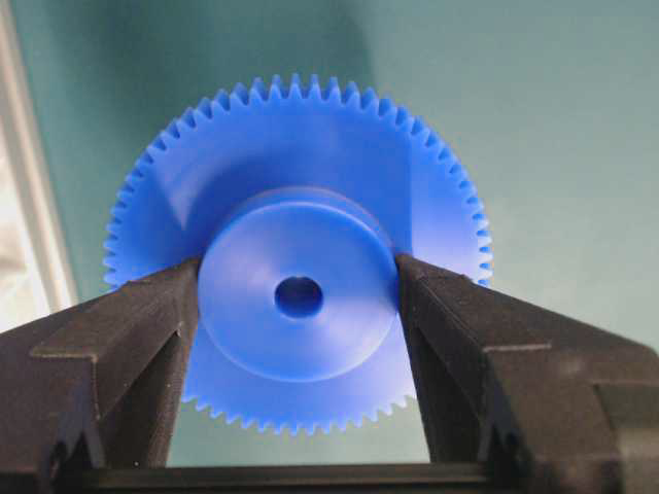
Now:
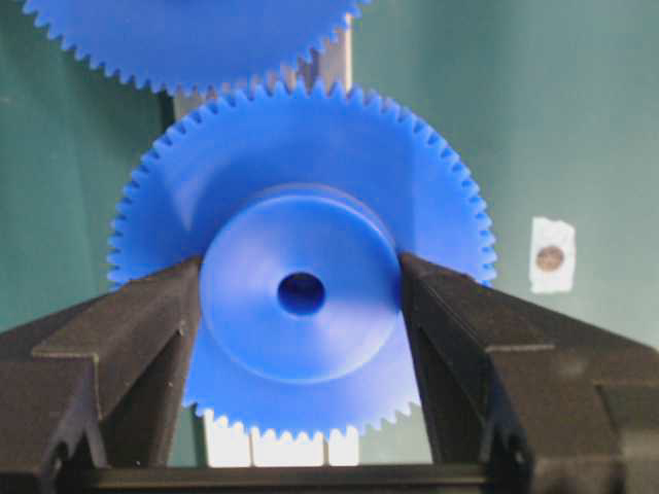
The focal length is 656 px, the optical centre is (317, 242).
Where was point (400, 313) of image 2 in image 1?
moved
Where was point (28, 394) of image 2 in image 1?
on the gripper
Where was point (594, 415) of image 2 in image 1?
on the gripper
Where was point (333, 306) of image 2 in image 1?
moved
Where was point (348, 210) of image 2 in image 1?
moved
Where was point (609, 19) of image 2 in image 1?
out of view
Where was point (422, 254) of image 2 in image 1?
moved
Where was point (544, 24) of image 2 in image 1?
out of view
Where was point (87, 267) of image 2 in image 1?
out of view
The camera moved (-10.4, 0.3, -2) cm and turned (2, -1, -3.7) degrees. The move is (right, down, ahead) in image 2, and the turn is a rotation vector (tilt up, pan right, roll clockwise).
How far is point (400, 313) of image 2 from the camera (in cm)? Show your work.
In image 1: it moved, so can't triangulate
Depth by eye: about 16.3 cm
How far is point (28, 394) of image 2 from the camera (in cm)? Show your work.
In image 1: it moves with the camera, so can't triangulate
Depth by eye: about 8.9 cm
